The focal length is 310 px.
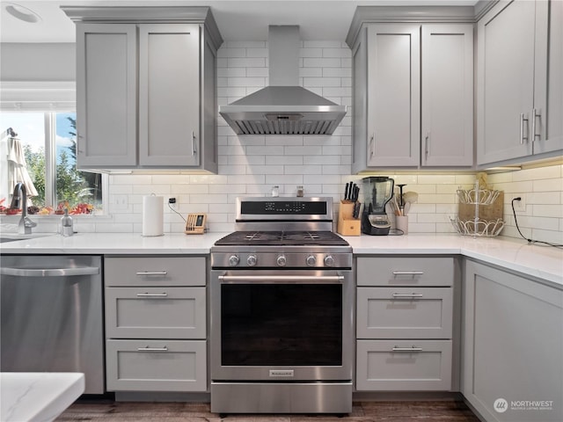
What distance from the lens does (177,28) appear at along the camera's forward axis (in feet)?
6.85

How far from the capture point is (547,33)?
1.48 metres

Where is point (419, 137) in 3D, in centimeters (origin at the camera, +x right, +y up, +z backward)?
(95, 51, -211)

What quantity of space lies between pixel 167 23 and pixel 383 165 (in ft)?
5.83

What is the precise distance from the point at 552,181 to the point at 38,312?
3.12m

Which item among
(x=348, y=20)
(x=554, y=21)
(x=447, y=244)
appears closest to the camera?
(x=554, y=21)

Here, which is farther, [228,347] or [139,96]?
[139,96]

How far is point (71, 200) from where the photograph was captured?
2670mm

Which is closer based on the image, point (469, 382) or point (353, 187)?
point (469, 382)

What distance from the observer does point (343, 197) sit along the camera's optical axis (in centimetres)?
249

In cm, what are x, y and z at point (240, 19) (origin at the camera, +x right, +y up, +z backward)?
(-29, 138, -220)

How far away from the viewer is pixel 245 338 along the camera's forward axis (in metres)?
1.75

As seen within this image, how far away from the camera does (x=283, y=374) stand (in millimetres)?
1736

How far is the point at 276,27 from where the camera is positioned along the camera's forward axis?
2279 mm

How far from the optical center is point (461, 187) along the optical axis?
2.45 m

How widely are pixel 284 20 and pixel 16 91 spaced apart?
2.32 m

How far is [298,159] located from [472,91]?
1.30 metres

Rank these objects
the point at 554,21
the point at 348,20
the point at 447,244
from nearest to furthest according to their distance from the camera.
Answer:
the point at 554,21, the point at 447,244, the point at 348,20

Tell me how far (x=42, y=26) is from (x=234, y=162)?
1.74 metres

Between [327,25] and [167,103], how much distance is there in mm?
1307

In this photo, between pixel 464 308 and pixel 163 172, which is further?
pixel 163 172

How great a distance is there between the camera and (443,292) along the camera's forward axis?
1.77 meters

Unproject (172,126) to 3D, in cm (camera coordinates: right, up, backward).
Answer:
(-75, 59, -212)
